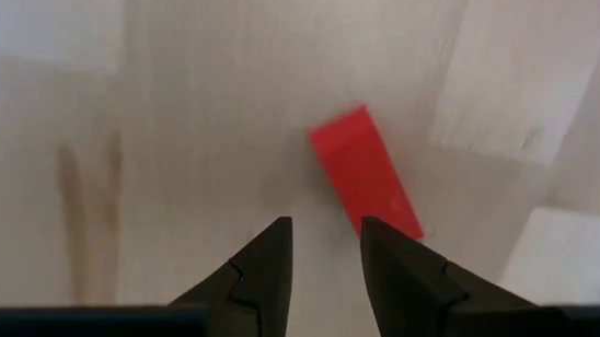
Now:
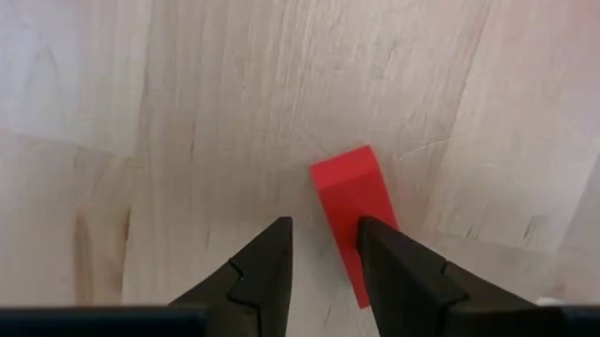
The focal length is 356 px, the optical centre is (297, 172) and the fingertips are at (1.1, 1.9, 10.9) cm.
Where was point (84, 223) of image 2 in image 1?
[70, 153]
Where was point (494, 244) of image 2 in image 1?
[493, 157]
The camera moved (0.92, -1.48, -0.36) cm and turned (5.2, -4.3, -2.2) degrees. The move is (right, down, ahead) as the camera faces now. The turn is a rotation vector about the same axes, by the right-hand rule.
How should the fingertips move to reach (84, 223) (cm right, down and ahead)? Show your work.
In image 1: (70, 153)
Lens distortion: small
Without the rotation = (70, 153) rotated by (-5.2, 4.3, 2.2) degrees = (107, 178)
Shift in y = 178 − 223 = -45 px
Pixels from centre = 178 − 172 = 6 px
Depth = (focal length × move down − pixels from centre × move ahead) / shift = (356 × (-1.48) − 6 × (-0.36)) / (-45) = (-526.88 − (-2.16)) / (-45) = -524.72 / (-45) = 11.7 cm
Right of the camera = (x − centre x) × depth / focal length = (84 − 297) × 11.7 / 356 = -7.0 cm
Down from the camera = (y − centre y) × depth / focal length = (223 − 172) × 11.7 / 356 = 1.7 cm
Offset = (right, down, depth) − fingertips = (-7.0, 1.7, 11.7) − (1.1, 1.9, 10.9) = (-8.1, -0.2, 0.8) cm
Would closing now pinch that exact spot? no
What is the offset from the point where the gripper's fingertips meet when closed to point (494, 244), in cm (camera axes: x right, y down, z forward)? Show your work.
In image 1: (493, 157)
Lens distortion: small
Without the rotation = (493, 157) rotated by (-5.2, 4.3, 2.2) degrees = (530, 198)
Shift in y = 198 − 244 = -46 px
Pixels from centre = 198 − 172 = 26 px
Depth = (focal length × move down − pixels from centre × move ahead) / shift = (356 × (-1.48) − 26 × (-0.36)) / (-46) = (-526.88 − (-9.36)) / (-46) = -517.52 / (-46) = 11.3 cm
Right of the camera = (x − centre x) × depth / focal length = (494 − 297) × 11.3 / 356 = 6.3 cm
Down from the camera = (y − centre y) × depth / focal length = (244 − 172) × 11.3 / 356 = 2.3 cm
Offset = (right, down, depth) − fingertips = (6.3, 2.3, 11.3) − (1.1, 1.9, 10.9) = (5.2, 0.4, 0.4) cm
Would closing now pinch that exact spot? no
